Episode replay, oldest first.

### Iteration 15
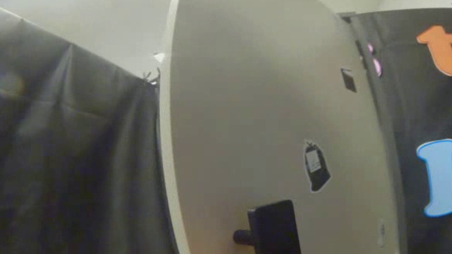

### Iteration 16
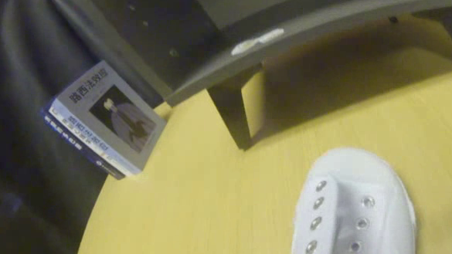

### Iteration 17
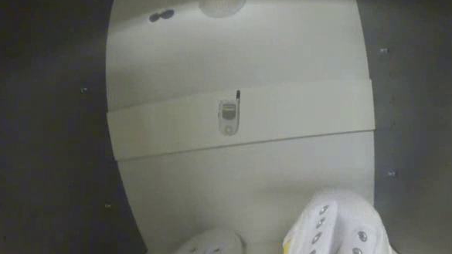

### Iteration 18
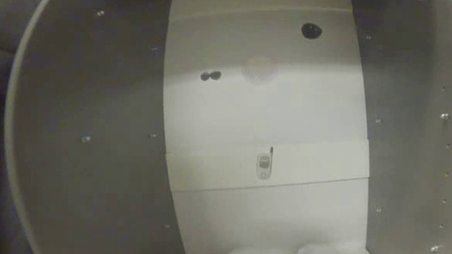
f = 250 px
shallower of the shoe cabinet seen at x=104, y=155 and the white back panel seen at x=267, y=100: The shoe cabinet.
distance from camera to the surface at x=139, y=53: 34.4cm.
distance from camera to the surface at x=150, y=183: 35.0cm.
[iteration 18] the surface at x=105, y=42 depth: 25.7cm.
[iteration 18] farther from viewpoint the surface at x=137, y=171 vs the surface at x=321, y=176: The surface at x=321, y=176.
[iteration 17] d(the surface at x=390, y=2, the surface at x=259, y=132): 22.7cm.
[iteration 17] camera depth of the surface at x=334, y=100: 28.5cm.
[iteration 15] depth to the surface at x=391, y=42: 84.1cm.
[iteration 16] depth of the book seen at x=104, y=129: 47.4cm.
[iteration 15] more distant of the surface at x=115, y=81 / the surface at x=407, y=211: The surface at x=115, y=81.
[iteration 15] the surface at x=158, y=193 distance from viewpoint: 98.8cm.
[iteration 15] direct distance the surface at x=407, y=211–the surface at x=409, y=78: 58.5cm.
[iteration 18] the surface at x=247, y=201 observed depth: 40.6cm.
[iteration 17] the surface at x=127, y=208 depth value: 32.3cm.
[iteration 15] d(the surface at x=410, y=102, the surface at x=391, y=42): 32.0cm.
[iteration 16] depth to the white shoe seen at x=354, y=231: 12.6cm.
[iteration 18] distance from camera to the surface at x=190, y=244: 41.6cm.
